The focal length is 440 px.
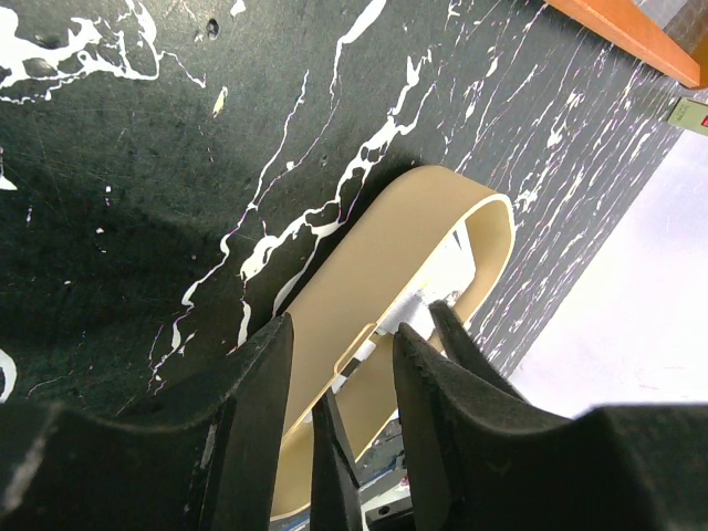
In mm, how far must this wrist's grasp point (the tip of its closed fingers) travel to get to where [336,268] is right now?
40

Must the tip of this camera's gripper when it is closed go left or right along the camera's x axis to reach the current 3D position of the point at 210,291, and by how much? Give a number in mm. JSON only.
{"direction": "left", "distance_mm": 48}

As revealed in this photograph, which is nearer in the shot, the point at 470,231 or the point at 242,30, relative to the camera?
the point at 242,30

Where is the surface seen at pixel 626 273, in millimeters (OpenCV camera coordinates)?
(496, 9, 758)

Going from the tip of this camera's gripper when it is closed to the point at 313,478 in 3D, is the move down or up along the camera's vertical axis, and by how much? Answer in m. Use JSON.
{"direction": "down", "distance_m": 0.062}

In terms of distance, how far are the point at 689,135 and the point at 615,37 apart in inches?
26.20

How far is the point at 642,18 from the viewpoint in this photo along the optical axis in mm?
252

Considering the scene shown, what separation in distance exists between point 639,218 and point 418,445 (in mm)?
837

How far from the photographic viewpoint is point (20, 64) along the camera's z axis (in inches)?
3.46

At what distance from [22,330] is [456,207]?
0.493 feet

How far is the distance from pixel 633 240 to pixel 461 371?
0.823 meters

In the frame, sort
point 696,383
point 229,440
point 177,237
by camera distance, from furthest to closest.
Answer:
point 696,383
point 177,237
point 229,440

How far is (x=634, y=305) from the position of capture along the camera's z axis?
749 mm

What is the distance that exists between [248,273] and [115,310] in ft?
0.161

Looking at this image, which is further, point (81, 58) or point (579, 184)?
point (579, 184)

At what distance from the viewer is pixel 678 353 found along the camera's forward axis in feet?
2.329

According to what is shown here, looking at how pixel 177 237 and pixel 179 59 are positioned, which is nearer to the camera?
pixel 179 59

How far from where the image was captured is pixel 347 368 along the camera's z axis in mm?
256

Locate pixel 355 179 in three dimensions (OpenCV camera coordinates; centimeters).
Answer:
(0.4, -3.7, 18.3)

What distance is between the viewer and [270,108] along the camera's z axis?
0.135 m

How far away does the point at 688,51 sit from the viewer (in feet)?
1.434

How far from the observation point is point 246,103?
5.05 inches

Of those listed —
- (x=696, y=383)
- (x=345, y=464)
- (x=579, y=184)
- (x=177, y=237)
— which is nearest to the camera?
(x=177, y=237)

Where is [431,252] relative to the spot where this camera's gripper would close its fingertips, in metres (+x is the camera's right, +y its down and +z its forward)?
(0.036, -0.025, 0.021)

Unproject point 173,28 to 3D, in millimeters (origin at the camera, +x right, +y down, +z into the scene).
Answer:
(-42, -58, 104)

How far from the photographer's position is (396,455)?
20.50 inches

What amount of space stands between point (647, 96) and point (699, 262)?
0.417 m
